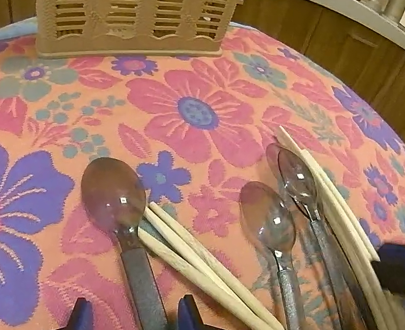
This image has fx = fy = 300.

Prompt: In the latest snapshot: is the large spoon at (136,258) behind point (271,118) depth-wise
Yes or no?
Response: no

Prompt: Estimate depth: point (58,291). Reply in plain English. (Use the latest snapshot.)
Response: 11.4 cm.

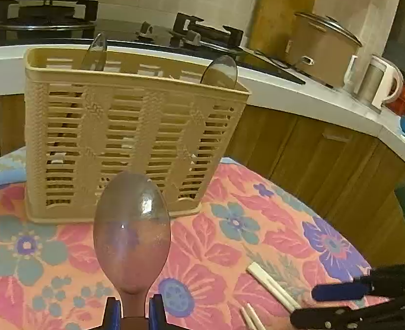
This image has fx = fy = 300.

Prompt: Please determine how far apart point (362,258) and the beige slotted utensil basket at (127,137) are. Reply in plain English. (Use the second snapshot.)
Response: Approximately 37.2 cm.

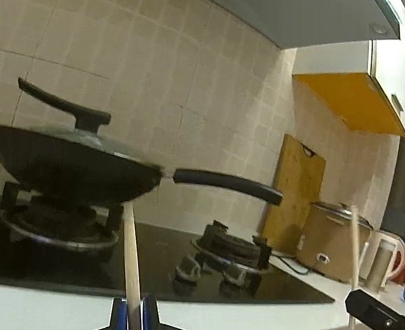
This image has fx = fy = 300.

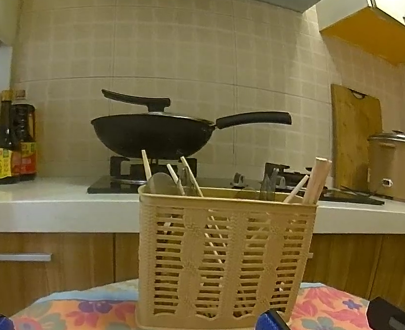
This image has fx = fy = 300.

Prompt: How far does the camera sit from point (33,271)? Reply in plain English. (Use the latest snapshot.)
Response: Looks like 42.5 cm.

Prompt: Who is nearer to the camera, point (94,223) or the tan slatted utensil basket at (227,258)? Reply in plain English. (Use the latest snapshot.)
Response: The tan slatted utensil basket at (227,258) is nearer the lens.

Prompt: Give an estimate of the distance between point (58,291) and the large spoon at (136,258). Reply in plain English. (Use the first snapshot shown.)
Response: About 4.0 cm.

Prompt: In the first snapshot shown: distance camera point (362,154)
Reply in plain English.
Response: 27.8 cm, roughly.

